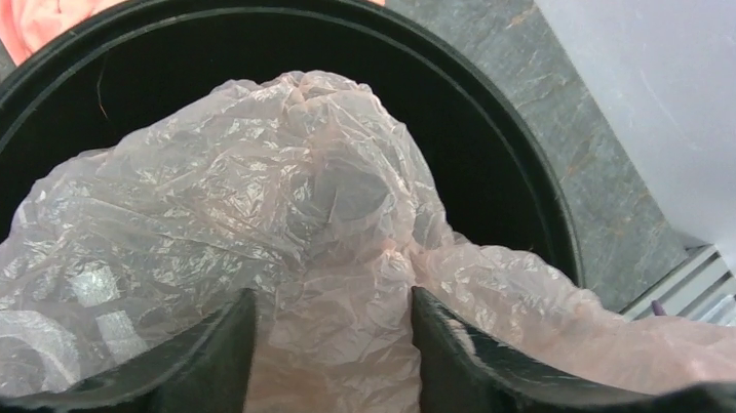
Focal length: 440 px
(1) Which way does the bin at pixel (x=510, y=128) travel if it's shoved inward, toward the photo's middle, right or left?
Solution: left
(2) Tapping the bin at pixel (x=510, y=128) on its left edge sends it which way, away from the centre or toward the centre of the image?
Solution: away from the centre
